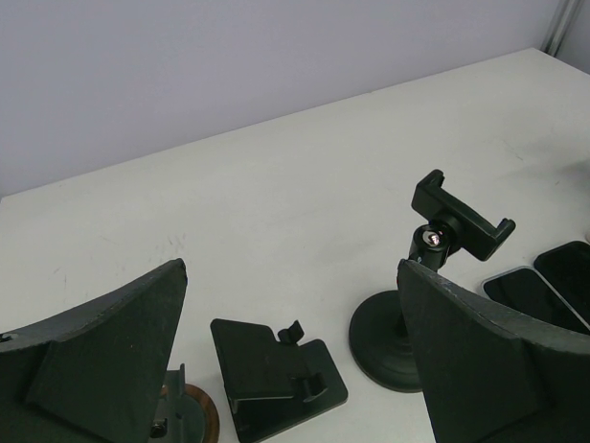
**How far is point 364,268 from where the picture was taken? Answer in a sentence.**
Point 364,268 has a depth from the camera of 47.3 cm.

**Is the distance from the camera to point 237,243 smaller than the distance from the camera to point 578,372?**
No

**Point 157,435 — depth? Answer in a sentence.**
Relative to the camera, point 157,435 sits at a depth of 30.0 cm.

